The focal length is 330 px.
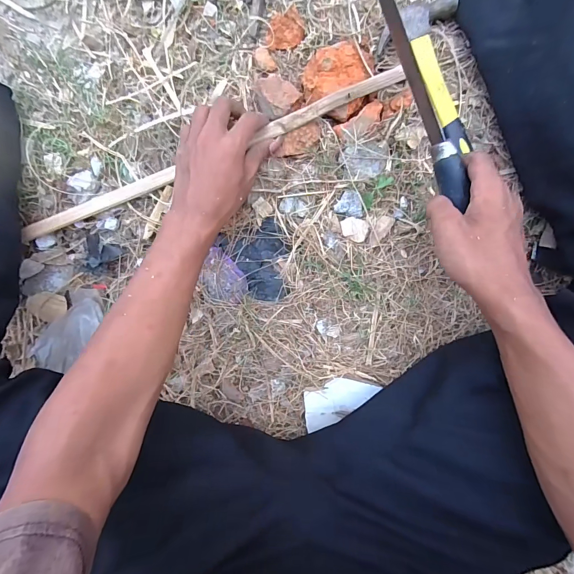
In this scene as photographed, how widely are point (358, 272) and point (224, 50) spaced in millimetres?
298

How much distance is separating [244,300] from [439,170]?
25.3 centimetres

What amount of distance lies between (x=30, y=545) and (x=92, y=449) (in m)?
0.06

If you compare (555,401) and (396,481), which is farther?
(396,481)

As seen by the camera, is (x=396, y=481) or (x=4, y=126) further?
(x=4, y=126)

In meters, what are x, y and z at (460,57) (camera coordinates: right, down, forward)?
(0.187, -0.247, 0.352)

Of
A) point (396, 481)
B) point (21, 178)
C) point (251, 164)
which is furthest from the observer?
point (21, 178)

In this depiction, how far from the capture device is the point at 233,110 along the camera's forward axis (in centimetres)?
34.0

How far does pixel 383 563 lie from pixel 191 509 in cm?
17.9

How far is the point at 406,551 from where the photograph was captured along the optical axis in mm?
292

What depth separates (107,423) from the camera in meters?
0.24

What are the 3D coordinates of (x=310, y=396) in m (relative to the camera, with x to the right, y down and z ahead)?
(0.029, 0.131, 0.407)

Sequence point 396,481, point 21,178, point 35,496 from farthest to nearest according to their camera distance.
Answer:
point 21,178, point 396,481, point 35,496

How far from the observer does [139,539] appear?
0.32 m

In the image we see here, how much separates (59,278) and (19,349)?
0.11m

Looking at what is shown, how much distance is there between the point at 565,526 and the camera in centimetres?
23.8

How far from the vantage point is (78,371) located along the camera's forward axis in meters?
0.25

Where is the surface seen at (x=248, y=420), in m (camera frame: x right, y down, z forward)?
(-0.052, 0.180, 0.457)

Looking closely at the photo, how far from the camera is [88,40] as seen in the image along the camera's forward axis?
38.5 cm

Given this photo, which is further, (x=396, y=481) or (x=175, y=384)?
(x=175, y=384)

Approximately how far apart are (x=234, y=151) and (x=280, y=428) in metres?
0.34

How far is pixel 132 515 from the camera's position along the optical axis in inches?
12.81

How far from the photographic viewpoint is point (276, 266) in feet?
1.34
